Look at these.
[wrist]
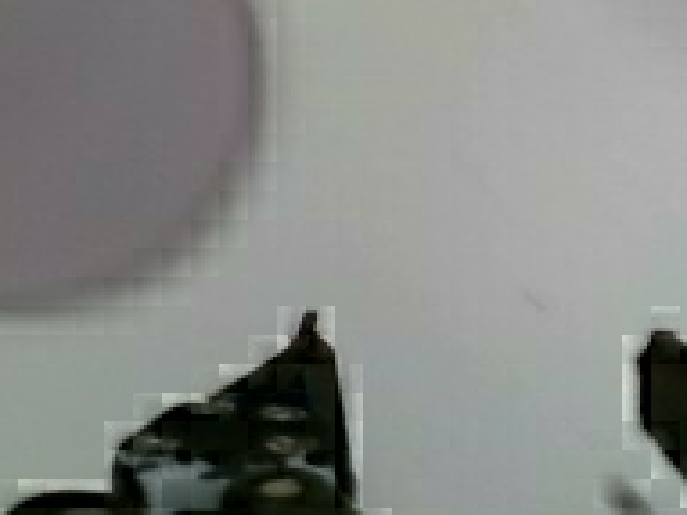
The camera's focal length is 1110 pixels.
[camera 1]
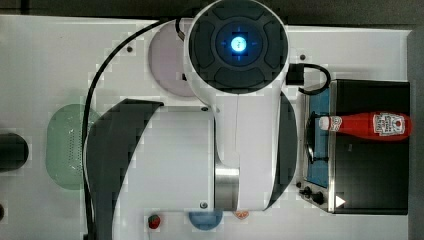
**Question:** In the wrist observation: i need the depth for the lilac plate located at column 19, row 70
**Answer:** 500 millimeters

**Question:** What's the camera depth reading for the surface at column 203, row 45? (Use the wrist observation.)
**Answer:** 514 millimeters

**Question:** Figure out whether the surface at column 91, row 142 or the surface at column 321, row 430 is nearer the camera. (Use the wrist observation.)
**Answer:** the surface at column 321, row 430

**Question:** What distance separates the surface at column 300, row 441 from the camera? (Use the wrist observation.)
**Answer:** 125 millimeters

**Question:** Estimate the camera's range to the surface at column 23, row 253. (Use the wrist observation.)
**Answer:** 514 millimeters

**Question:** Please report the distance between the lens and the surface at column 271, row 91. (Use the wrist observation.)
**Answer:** 536 millimeters

